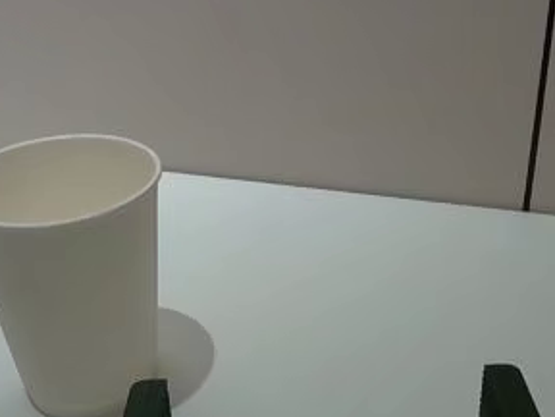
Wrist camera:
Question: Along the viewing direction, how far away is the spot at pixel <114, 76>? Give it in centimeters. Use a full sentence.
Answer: Along the camera's viewing axis, the spot at pixel <114, 76> is 54.6 cm out.

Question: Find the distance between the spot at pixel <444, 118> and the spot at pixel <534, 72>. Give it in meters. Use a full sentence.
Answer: The real-world distance between the spot at pixel <444, 118> and the spot at pixel <534, 72> is approximately 0.063 m.

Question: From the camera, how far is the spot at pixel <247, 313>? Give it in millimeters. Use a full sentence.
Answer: The range from the camera to the spot at pixel <247, 313> is 418 mm.

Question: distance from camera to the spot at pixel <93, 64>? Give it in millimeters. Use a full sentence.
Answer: The spot at pixel <93, 64> appears at a camera distance of 546 mm.

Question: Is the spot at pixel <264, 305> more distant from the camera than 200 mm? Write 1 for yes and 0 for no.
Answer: 1

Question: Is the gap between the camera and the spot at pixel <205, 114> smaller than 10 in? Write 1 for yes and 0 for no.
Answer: 0

